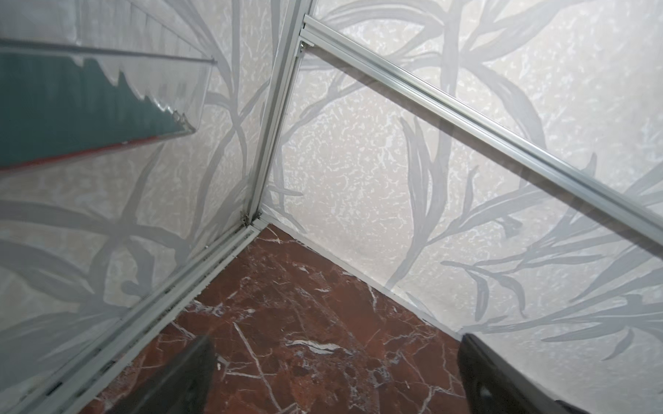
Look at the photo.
Give the depth of the surface at (338,154) relative to the camera. (Unit: cm) Just the number. Answer: 51.5
i need the depth for the surface at (266,253)
(Unit: cm) Just the number. Answer: 53.4
Which is closer to where the photo was taken from, the surface at (196,249) or the surface at (112,214)? Answer: surface at (112,214)
Estimate the distance from the camera to the surface at (542,88). (Unit: cm) Just the number. Answer: 36.3
Is it more than 78 cm from the camera to the surface at (235,194)? Answer yes or no. Answer: No.
What's the depth to the surface at (312,283) (cm)? Just the number. Answer: 52.5
Between the surface at (312,283) and the surface at (235,194), what's the distance (cm)? Just the number. Answer: 24.9
